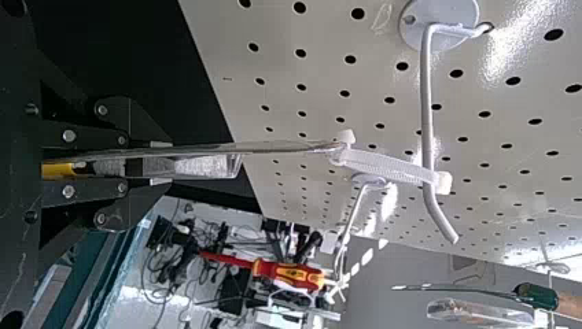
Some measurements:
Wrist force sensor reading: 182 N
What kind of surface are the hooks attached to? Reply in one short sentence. They are attached to a pale board with rows of holes in it.
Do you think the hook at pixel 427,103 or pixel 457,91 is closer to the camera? The hook at pixel 427,103
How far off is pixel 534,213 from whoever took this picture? Approx. 28.3 centimetres
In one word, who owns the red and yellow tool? Unknown
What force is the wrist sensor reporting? 182 N
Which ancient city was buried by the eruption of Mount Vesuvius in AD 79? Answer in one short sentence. Pompeii was buried by that eruption.
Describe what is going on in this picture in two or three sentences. A dark mechanical gripper reaches in from the left, close to a pale panel full of holes with metal hooks on it. A white plastic piece is by the nearest hook, at the end of a thin clear or shiny item in the gripper. Lower down there are a red and yellow tool, a green-handled tool and a clutter of cables.
